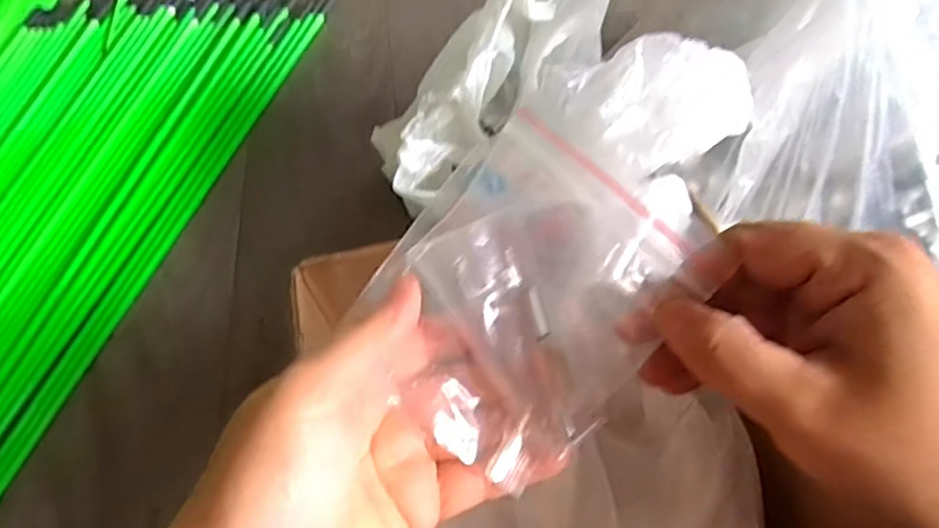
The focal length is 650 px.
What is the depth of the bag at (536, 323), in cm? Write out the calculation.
Endpoints: (675, 174), (464, 462)
Physical span ≈ 12.8 cm
Apparent span = √((675 − 464)² + (462 − 174)²) = 357 px
Distance = focal length × physical span ÷ apparent span = 650 × 12.8 ÷ 357 = 23.3 cm
